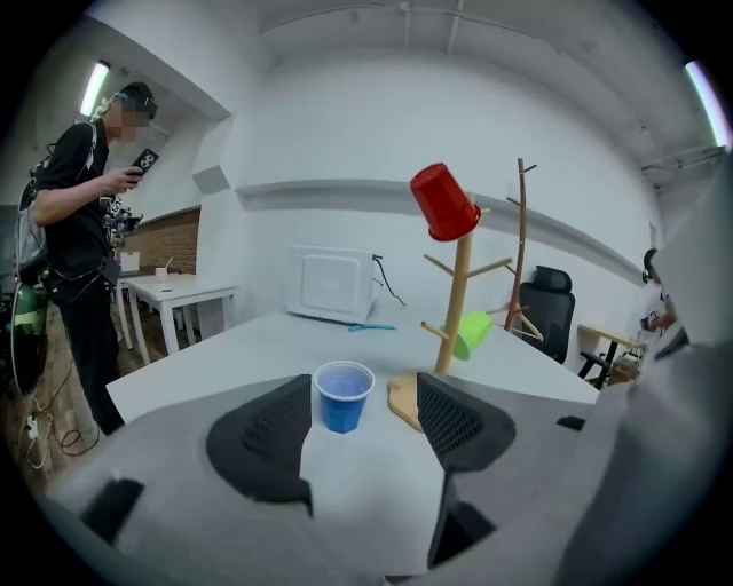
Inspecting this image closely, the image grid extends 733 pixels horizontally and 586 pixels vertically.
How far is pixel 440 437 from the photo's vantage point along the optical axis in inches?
2.48

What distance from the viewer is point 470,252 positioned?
22.2cm

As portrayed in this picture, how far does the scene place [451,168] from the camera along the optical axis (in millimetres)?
858

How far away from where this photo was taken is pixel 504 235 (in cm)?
98.7

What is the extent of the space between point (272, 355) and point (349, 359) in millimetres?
174

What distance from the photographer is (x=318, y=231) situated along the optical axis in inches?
45.09

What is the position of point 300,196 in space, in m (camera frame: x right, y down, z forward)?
(-0.480, -0.693, 1.134)

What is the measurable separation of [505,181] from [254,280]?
1945 millimetres

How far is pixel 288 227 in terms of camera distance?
3.845 feet

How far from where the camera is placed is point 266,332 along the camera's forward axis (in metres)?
0.445

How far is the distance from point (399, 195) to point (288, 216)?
2.657 ft

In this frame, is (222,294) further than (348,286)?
Yes

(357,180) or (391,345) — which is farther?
(357,180)

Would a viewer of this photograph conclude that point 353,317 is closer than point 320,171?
Yes

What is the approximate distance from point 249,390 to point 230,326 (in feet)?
5.161

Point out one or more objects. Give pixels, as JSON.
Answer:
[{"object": "blue cup", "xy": [341, 395]}]

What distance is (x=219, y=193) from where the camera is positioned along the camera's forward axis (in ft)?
3.410

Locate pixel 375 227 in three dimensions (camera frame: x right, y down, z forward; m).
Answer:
(0.059, -0.416, 1.094)
